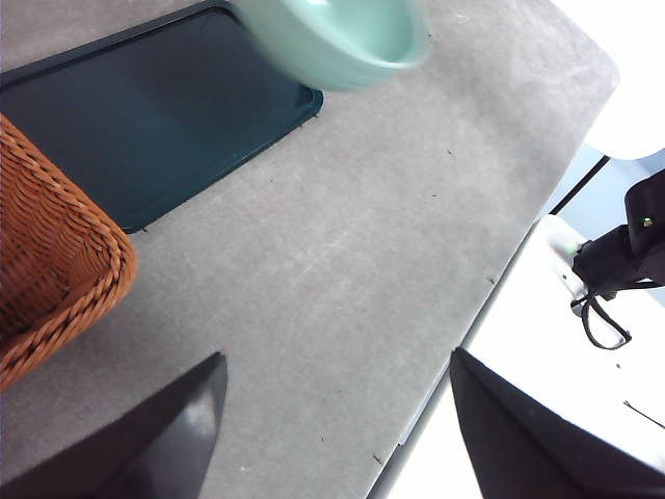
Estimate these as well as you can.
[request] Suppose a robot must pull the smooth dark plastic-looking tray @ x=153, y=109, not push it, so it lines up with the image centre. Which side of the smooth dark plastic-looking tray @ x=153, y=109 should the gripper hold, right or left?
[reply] right
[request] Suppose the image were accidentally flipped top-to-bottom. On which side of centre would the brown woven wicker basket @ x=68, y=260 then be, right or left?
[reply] left
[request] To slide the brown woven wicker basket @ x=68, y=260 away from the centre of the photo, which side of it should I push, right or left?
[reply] right
